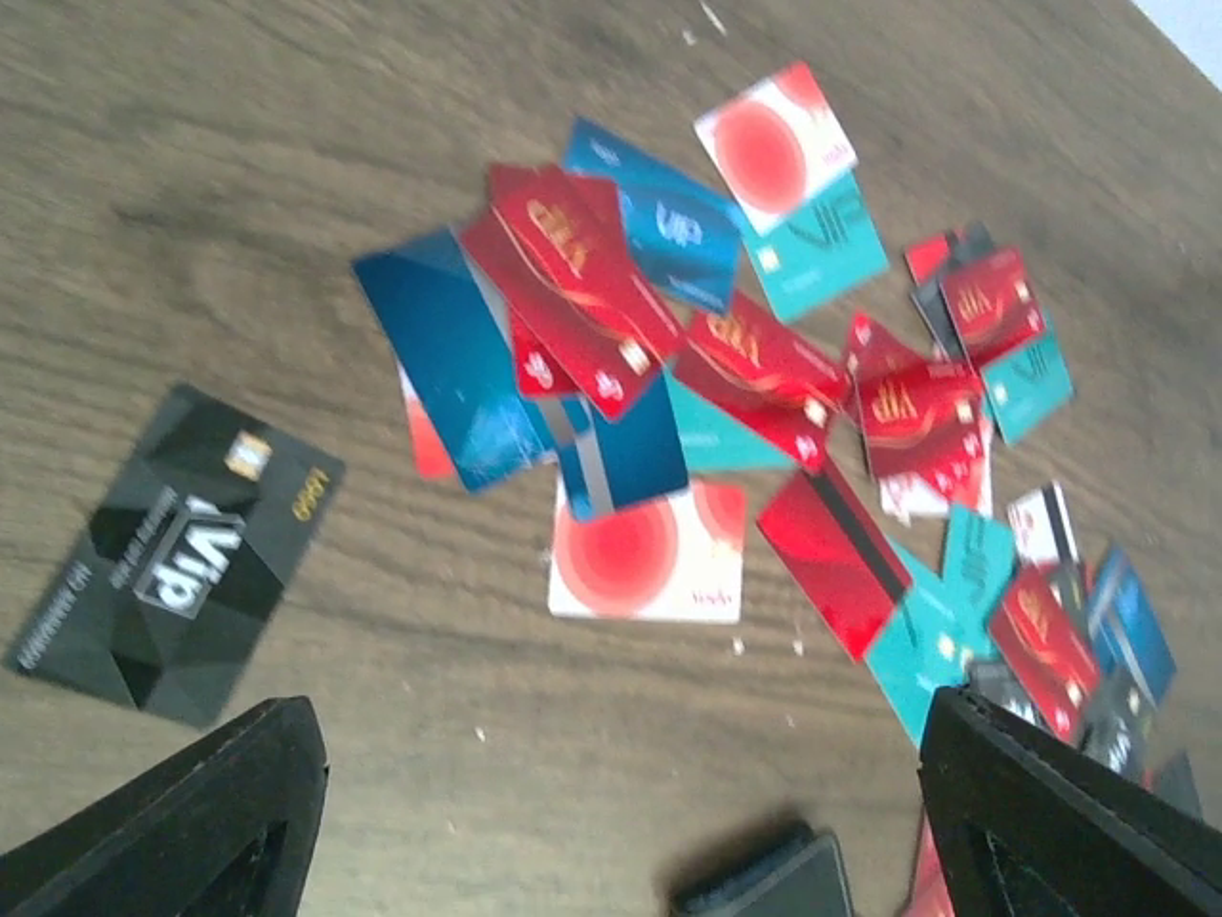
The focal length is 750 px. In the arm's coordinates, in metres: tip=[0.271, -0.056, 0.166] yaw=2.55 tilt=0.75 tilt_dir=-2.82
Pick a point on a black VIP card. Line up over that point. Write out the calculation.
Black VIP card: pixel (149, 619)
Spot straight below the gripper: (369, 637)
Gap right in the picture ~ -0.060 m
Gap up in the picture ~ 0.008 m
Picture right, in the arm's axes = (cos(yaw), sin(yaw)) = (cos(2.55), sin(2.55)) = (-0.830, 0.558)
Picture up, in the arm's axes = (-sin(yaw), cos(yaw)) = (-0.558, -0.830)
Move = gap right * picture right + gap up * picture up = -0.060 * (-0.830, 0.558) + 0.008 * (-0.558, -0.830) = (0.045, -0.040) m
New position = tip + move = (0.271, -0.056) + (0.045, -0.040) = (0.316, -0.096) m
Length of the move = sqrt(0.045**2 + (-0.040)**2) = 0.060 m
Lined up already (within 0.02 m)? 0.060 >= 0.02, so no
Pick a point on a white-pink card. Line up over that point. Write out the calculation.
White-pink card: pixel (663, 558)
Spot straight below the gripper: (369, 637)
Gap right in the picture ~ 0.109 m
Gap up in the picture ~ 0.025 m
Picture right, in the arm's axes = (cos(yaw), sin(yaw)) = (cos(2.55), sin(2.55)) = (-0.830, 0.558)
Picture up, in the arm's axes = (-sin(yaw), cos(yaw)) = (-0.558, -0.830)
Move = gap right * picture right + gap up * picture up = 0.109 * (-0.830, 0.558) + 0.025 * (-0.558, -0.830) = (-0.104, 0.040) m
New position = tip + move = (0.271, -0.056) + (-0.104, 0.040) = (0.167, -0.016) m
Length of the move = sqrt((-0.104)**2 + 0.040**2) = 0.111 m
Lined up already (within 0.02 m)? 0.111 >= 0.02, so no
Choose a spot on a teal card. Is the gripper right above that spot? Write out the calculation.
Teal card: pixel (825, 249)
Spot straight below the gripper: (369, 637)
Gap right in the picture ~ 0.202 m
Gap up in the picture ~ 0.169 m
Picture right, in the arm's axes = (cos(yaw), sin(yaw)) = (cos(2.55), sin(2.55)) = (-0.830, 0.558)
Picture up, in the arm's axes = (-sin(yaw), cos(yaw)) = (-0.558, -0.830)
Move = gap right * picture right + gap up * picture up = 0.202 * (-0.830, 0.558) + 0.169 * (-0.558, -0.830) = (-0.262, -0.028) m
New position = tip + move = (0.271, -0.056) + (-0.262, -0.028) = (0.009, -0.084) m
Length of the move = sqrt((-0.262)**2 + (-0.028)**2) = 0.263 m
Lined up (within 0.02 m)? 0.263 >= 0.02, so no
